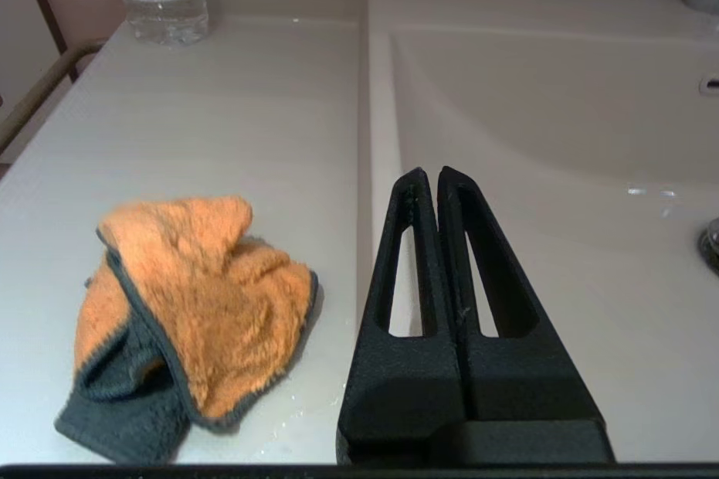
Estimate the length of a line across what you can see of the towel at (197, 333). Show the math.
Real size ~ 8.9 cm
Edges: (81, 308), (295, 355)
Size in pixels = sqrt((295 - 81)**2 + (355 - 308)**2) = 219 px
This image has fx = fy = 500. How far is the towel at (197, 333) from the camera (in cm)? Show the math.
Distance = focal length * real size / size in pixels = 500 * 8.9 / 219 = 20.3 cm
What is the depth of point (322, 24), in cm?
49.1
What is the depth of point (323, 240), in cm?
29.0
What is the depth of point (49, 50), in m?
0.553
